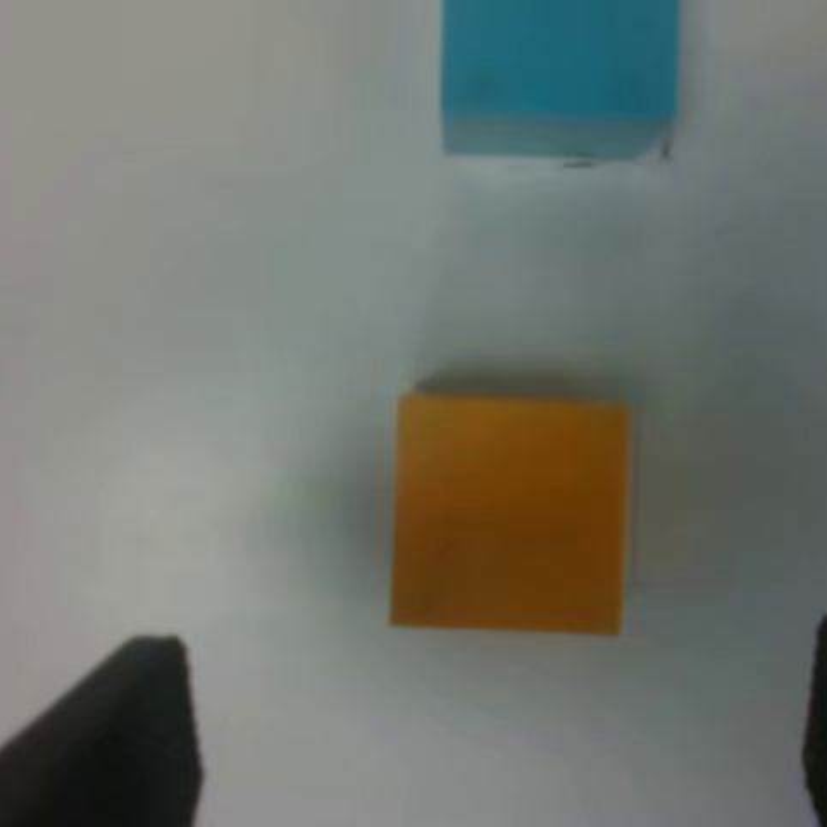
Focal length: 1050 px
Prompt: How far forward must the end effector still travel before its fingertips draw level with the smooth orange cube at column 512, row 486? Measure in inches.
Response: 2.6 in.

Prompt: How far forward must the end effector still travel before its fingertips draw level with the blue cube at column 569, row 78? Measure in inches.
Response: 3.6 in.

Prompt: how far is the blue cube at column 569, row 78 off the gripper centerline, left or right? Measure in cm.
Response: 2.0 cm right.

